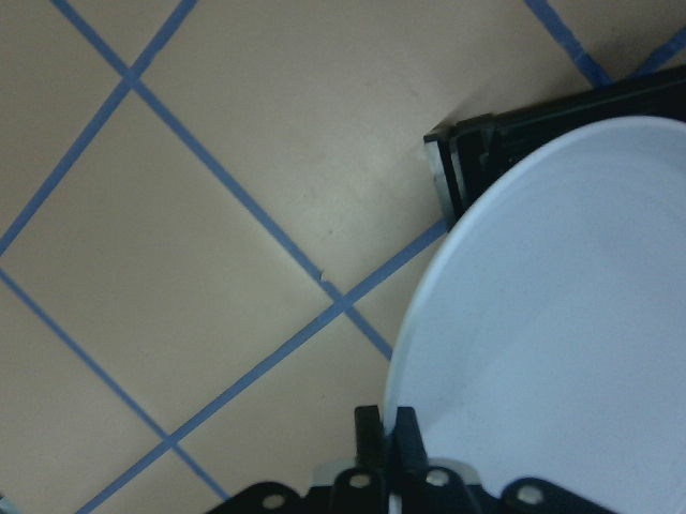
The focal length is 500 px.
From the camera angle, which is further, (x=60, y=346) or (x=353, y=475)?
(x=60, y=346)

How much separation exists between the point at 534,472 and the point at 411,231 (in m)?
0.199

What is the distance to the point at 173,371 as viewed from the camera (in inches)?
17.73

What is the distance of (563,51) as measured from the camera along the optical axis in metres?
0.310

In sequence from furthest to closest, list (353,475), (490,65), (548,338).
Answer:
(490,65)
(548,338)
(353,475)

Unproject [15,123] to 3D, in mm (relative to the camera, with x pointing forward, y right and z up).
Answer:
(411, -277, 109)

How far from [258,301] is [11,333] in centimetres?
27.2

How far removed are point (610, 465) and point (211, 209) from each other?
0.309 meters

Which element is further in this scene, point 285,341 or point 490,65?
point 285,341

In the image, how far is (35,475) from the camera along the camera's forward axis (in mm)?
538

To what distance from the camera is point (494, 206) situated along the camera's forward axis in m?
0.169

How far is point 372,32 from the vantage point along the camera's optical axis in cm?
32.4

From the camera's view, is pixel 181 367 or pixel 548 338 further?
pixel 181 367

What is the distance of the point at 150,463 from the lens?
491 millimetres

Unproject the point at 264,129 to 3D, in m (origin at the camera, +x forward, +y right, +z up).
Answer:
(0.359, -0.063, 0.090)

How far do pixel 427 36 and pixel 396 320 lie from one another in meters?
0.204

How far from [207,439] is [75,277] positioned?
0.189 metres

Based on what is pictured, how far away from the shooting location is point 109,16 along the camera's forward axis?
36.4 centimetres

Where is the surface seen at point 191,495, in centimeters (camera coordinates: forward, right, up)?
(48.4, -15.5, -23.3)

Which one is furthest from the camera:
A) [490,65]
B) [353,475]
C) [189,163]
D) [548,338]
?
[189,163]

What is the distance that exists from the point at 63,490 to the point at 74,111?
40.4 cm

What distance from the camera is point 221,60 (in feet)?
1.146

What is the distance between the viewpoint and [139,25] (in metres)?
0.358
